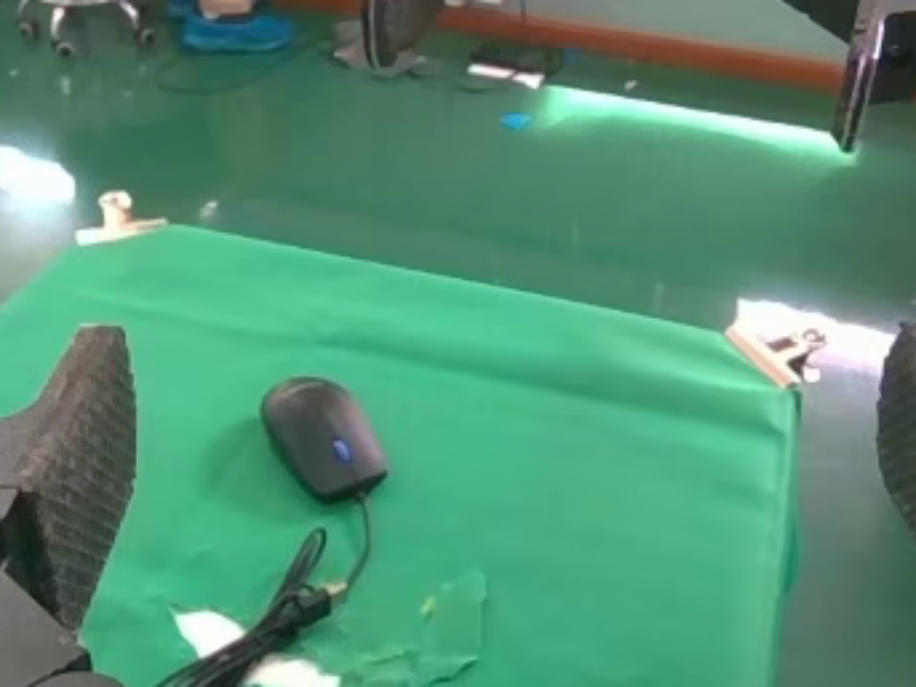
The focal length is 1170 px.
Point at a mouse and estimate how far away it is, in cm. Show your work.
Location: (327, 434)
Endpoints: (284, 461), (364, 413)
Size in the image = √((364 − 284)² + (461 − 413)²) = 93 px
True size ≈ 5.7 cm
Distance from the camera = focal length × true size ÷ size in the image = 1170 × 5.7 ÷ 93 = 71.7 cm
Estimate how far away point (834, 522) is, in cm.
166.8
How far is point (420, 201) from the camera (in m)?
2.525
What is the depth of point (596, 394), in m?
0.785
